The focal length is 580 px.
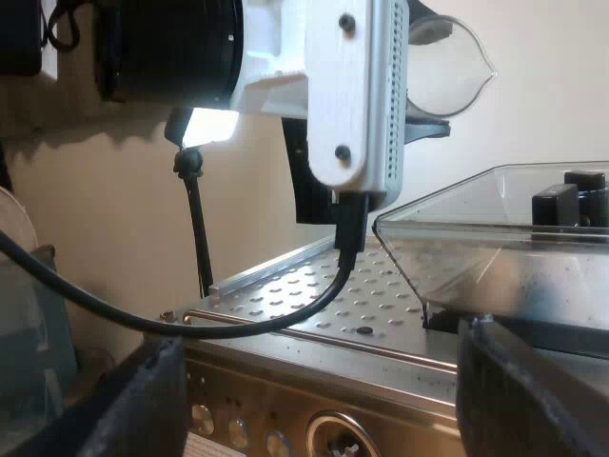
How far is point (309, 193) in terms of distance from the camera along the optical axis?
304 millimetres

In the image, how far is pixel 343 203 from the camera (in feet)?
0.72

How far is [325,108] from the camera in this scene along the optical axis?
8.34 inches

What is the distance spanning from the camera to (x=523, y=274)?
0.827 ft

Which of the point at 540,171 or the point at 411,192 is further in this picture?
the point at 411,192

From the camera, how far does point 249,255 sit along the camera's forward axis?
1.44 m

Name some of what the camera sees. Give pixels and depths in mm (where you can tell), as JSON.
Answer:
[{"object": "clear container", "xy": [24, 324]}, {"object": "espresso machine", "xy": [314, 314]}, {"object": "hopper", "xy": [495, 228], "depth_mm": 250}, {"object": "glass", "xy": [447, 62]}]

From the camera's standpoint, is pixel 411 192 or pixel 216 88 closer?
pixel 216 88

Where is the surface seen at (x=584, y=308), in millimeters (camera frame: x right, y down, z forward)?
(112, 29, 242)

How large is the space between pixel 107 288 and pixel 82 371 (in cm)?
74.6

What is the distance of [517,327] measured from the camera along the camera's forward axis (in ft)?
0.86

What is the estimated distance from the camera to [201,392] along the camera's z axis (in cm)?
32.4

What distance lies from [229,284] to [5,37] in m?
0.22

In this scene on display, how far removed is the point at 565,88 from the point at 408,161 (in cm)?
33.6

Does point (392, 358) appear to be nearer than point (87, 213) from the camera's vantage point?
Yes

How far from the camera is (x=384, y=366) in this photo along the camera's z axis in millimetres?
256

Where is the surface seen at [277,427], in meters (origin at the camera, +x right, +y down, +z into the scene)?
(-0.018, 0.094, 0.290)

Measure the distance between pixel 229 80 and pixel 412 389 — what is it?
0.16m
